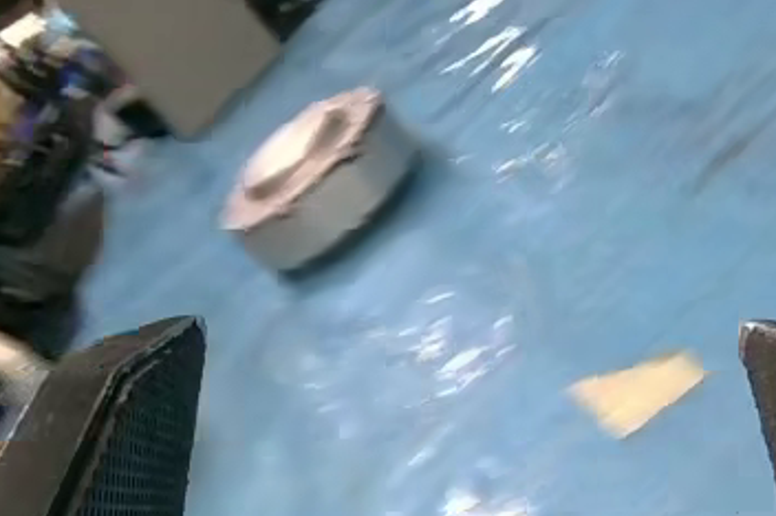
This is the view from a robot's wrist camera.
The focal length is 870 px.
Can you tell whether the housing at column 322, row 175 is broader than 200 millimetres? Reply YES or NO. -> NO
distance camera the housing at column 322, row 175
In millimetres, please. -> 360 millimetres
